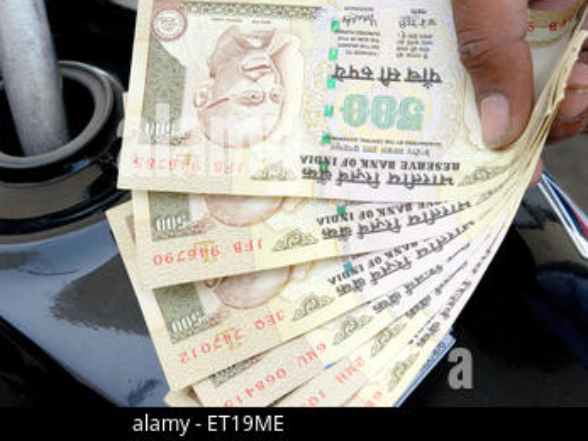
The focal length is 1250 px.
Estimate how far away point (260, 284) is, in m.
0.43
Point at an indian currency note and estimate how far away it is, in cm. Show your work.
Pixel: (312, 97)
Edges: (133, 90), (563, 73)
Size in pixels = √((563 − 133)² + (90 − 73)²) = 430 px
Real size ≈ 15.6 cm
Depth = focal length × real size / size in pixels = 1250 × 15.6 / 430 = 45.3 cm
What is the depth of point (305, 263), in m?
0.43
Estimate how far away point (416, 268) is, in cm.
42.4
